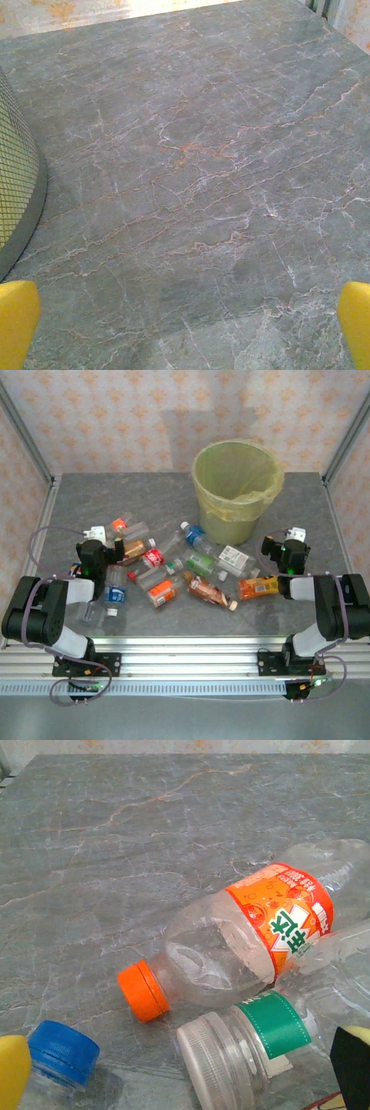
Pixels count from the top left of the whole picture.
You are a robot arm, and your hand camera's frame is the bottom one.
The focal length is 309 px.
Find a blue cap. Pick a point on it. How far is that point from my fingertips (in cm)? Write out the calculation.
Where the fingertips would meet: pixel (179, 1043), depth ≈ 9.4 cm
Blue cap: pixel (62, 1051), depth ≈ 12.6 cm
Forward = object depth - fingertip depth = 12.6 - 9.4 = 3.2 cm
Right of the fingertips ≈ -4.8 cm
Down from the fingertips ≈ 1.6 cm
Distance = √(forward² + right² + down²) = √(3.2² + (-4.8)² + 1.6²) = 6.0 cm
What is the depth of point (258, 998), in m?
0.134
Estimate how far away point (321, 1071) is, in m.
0.118
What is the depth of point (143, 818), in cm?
30.4
